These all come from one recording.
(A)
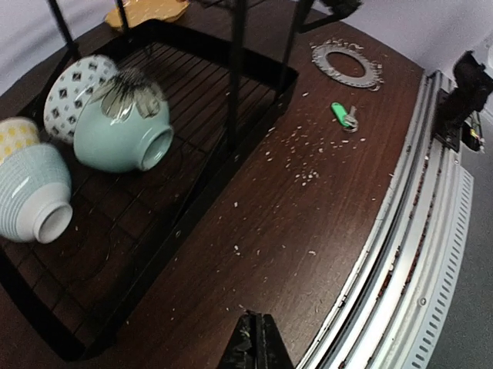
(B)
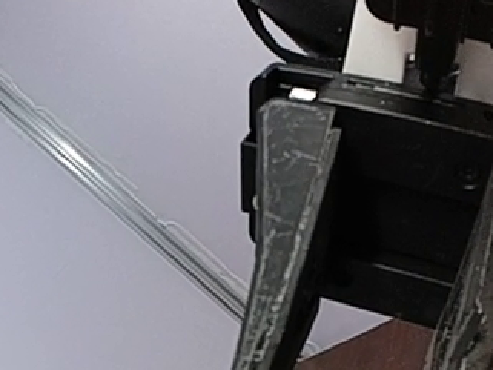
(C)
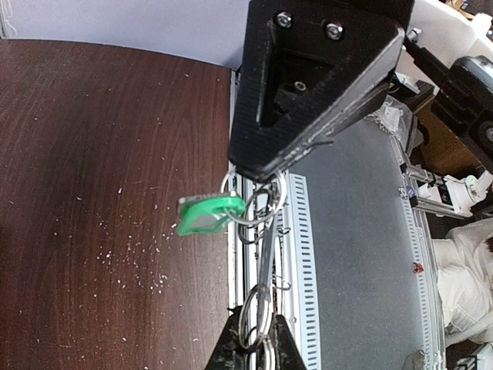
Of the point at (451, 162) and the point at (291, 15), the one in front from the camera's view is the point at (291, 15).
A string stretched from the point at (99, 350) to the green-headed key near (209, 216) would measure 33.4 cm.
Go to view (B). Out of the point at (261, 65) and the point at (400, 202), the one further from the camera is the point at (261, 65).
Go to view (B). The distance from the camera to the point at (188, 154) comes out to 83.5 cm.
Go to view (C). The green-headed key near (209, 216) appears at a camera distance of 8.9 cm.
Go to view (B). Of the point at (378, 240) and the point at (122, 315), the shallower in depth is the point at (378, 240).
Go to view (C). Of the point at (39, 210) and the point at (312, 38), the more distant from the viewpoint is the point at (39, 210).
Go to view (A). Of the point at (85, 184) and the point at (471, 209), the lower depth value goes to the point at (85, 184).
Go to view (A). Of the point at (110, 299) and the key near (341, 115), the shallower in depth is the point at (110, 299).
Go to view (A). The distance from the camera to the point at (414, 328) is 24.4 cm.
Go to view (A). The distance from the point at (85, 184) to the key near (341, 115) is 37.8 cm.
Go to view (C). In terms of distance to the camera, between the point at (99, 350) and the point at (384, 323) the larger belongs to the point at (384, 323).
